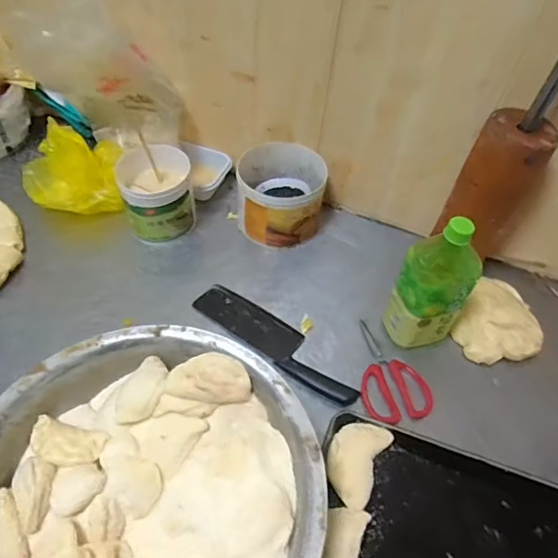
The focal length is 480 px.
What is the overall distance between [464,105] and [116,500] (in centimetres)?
65.9

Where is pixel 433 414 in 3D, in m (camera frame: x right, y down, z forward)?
(0.211, 0.185, 0.651)

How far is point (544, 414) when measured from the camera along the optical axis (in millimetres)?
659

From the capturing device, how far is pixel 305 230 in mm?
831

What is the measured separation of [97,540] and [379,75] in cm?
67.9

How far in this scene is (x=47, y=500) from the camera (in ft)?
1.621

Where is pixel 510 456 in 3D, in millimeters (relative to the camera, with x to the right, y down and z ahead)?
(303, 232, 623)

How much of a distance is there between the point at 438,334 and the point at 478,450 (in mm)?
160

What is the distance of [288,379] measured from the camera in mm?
663

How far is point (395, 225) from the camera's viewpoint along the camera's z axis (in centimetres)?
86.4

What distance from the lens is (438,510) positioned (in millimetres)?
573

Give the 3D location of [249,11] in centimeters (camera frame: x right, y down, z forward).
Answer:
(-4.2, -38.7, 68.9)

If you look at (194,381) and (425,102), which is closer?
(194,381)

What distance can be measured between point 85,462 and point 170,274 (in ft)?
1.110

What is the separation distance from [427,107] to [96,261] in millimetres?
567

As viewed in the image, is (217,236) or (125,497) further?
(217,236)

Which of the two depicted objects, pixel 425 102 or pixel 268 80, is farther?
pixel 268 80

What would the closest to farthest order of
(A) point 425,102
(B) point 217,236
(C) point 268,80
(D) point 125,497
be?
(D) point 125,497, (A) point 425,102, (C) point 268,80, (B) point 217,236

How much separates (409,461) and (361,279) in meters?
0.299

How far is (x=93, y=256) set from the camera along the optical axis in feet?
2.605

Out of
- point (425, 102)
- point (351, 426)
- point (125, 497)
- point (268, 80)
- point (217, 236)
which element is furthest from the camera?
point (217, 236)

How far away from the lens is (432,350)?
27.80 inches

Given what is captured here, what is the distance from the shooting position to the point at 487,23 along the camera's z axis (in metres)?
0.585
